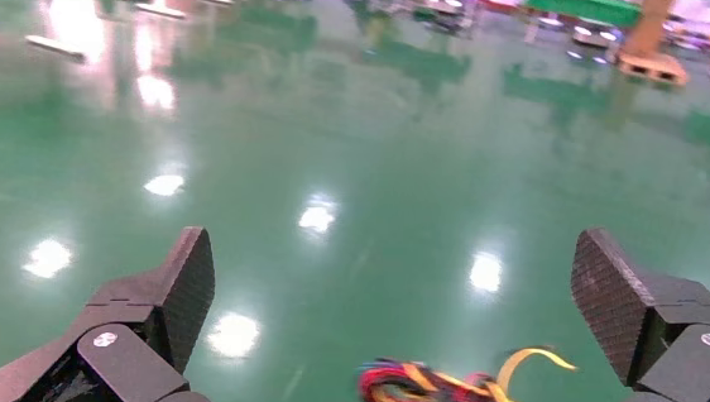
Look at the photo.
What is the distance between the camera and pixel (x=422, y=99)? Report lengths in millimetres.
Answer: The depth is 3297 millimetres.
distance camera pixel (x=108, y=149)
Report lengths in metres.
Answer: The depth is 2.334 metres.
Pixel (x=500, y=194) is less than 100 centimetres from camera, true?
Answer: No
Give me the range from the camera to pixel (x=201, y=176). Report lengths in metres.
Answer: Maybe 2.267 metres.
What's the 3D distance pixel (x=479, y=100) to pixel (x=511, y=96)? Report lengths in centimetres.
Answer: About 27.2 centimetres apart.
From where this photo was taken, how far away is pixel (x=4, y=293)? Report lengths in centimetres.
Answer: The depth is 154.6 centimetres.
